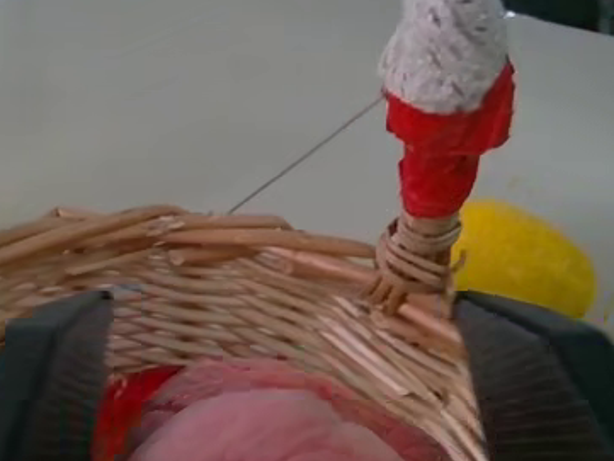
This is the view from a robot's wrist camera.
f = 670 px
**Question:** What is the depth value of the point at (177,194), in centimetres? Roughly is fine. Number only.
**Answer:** 38

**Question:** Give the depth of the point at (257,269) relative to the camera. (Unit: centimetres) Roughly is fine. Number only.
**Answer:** 19

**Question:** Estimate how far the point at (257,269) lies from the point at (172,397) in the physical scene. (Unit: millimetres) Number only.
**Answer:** 87

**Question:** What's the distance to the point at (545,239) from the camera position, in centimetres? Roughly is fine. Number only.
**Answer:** 30

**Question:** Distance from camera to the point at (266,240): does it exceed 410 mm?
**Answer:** No

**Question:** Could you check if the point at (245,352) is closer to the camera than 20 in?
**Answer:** Yes

